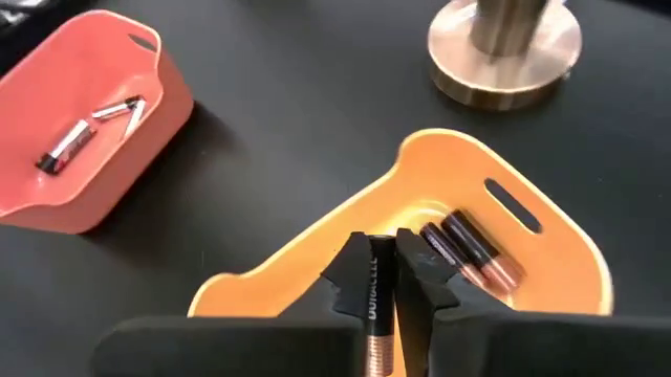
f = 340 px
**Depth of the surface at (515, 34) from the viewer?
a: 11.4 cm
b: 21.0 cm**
b

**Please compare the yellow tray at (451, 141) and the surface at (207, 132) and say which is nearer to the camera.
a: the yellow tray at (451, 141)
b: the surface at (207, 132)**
a

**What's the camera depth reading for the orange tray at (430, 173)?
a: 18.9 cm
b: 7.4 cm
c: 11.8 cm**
a

